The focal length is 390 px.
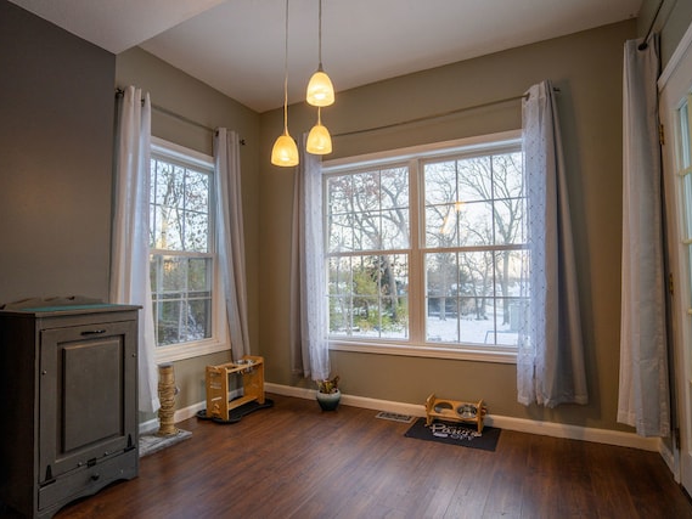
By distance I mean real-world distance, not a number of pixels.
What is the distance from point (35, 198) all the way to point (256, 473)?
207 cm

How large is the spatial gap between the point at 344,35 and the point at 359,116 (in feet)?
2.73

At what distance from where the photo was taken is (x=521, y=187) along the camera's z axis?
308 cm

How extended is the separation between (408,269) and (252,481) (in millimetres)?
2039

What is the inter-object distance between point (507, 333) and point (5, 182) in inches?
135

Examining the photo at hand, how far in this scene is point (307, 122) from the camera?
3998 mm

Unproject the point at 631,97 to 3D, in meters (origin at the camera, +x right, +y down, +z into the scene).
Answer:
(1.79, -1.01, 2.37)

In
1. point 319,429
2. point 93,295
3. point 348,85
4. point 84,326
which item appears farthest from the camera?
point 348,85

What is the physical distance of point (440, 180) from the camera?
3.41 m

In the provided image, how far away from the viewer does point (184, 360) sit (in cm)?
341

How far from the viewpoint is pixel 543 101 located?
2.84 meters

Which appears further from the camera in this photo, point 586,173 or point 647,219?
point 586,173

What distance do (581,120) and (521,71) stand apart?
24.7 inches

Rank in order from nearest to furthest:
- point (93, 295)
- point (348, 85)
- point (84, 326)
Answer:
point (84, 326)
point (93, 295)
point (348, 85)

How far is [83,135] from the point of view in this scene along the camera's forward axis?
252 centimetres

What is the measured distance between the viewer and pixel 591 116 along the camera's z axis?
2804 mm

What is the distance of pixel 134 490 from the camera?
2242 millimetres

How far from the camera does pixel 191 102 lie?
11.7 ft

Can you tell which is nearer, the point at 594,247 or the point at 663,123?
the point at 663,123

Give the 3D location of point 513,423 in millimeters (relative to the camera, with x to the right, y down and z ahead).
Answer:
(1299, 1270, 2968)

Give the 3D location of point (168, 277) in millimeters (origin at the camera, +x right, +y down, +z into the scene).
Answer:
(-1522, 156, 3386)

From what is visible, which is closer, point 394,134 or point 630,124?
point 630,124

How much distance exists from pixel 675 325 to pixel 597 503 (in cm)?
110
